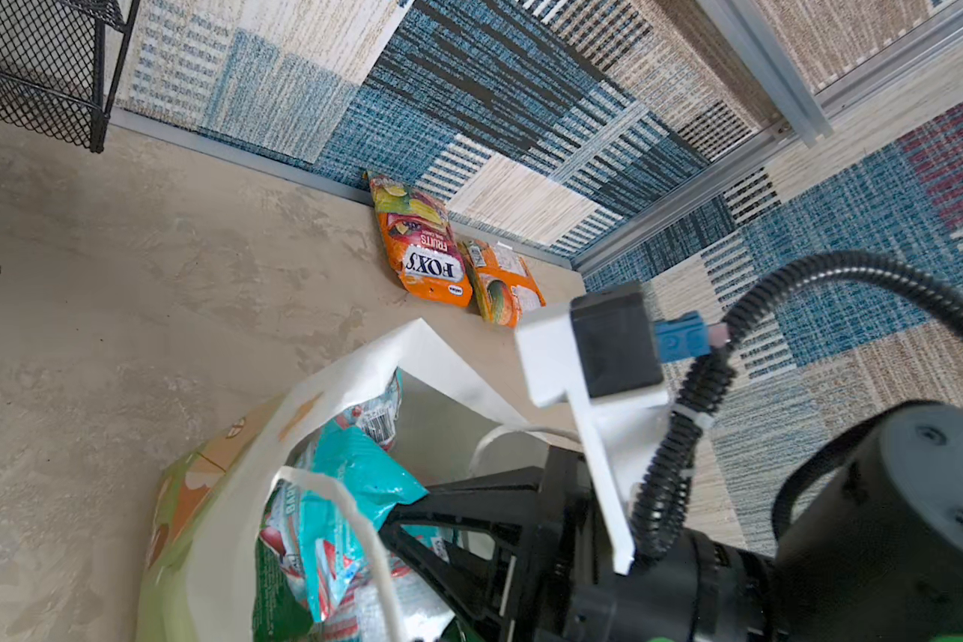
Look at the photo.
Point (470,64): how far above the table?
It's 177 millimeters up.
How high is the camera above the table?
The camera is at 412 millimeters.
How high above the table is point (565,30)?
It's 255 millimeters up.
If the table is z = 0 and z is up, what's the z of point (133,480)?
It's 0 millimeters up.
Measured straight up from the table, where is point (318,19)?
Its height is 141 millimeters.
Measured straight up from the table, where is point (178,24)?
It's 81 millimeters up.
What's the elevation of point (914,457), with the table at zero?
Its height is 390 millimeters.
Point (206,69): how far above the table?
It's 52 millimeters up.
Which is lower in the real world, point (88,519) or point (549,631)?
Point (88,519) is lower.
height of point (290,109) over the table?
Its height is 47 millimeters.
